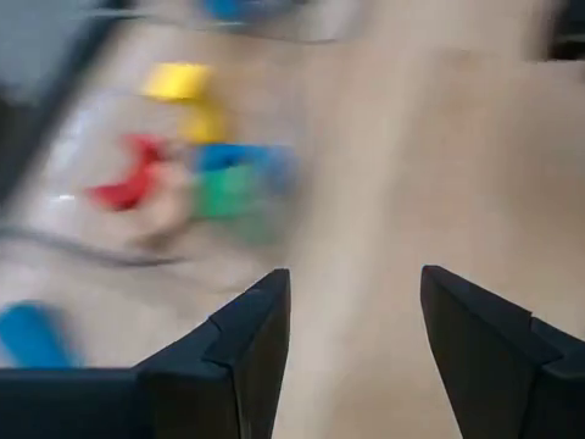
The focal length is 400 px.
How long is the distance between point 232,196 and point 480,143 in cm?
19.3

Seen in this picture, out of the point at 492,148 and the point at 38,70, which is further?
the point at 38,70

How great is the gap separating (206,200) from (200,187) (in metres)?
0.010

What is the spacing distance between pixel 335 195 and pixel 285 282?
8.16 inches

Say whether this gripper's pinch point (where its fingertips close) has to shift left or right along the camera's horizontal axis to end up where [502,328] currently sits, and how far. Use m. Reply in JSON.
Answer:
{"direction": "right", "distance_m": 0.020}

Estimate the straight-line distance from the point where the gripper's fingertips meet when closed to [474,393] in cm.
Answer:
4.1

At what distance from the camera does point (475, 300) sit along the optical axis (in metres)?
0.079

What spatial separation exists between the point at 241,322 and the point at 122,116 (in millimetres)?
345

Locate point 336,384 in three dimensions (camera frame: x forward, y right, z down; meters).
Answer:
(0.248, 0.029, 0.105)

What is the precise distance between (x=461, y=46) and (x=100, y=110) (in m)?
0.328

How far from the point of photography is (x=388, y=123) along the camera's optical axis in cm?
31.4

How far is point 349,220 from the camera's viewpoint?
289 mm

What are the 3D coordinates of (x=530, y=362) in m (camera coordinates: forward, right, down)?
(0.057, 0.036, 0.022)

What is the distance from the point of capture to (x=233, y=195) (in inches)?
9.46

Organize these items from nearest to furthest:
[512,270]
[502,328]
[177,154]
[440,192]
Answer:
[502,328] → [512,270] → [440,192] → [177,154]

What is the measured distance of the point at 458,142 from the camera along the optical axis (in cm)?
29.7

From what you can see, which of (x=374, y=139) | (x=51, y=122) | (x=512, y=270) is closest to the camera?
(x=512, y=270)

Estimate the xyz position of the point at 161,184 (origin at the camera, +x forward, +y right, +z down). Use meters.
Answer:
(0.304, -0.098, -0.026)

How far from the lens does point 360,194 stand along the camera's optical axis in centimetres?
29.5

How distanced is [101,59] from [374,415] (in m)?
0.400

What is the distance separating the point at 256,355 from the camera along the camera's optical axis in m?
0.071

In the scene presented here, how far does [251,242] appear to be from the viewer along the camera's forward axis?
29.6 centimetres

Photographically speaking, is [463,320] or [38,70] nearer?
[463,320]

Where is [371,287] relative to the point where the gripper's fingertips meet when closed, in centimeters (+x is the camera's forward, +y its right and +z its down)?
(15.9, 3.7, 2.6)

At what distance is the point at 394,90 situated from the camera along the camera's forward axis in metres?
0.325

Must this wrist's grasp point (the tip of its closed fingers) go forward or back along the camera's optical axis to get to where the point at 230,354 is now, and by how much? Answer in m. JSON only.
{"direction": "back", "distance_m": 0.046}

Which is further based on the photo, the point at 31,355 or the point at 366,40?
the point at 366,40
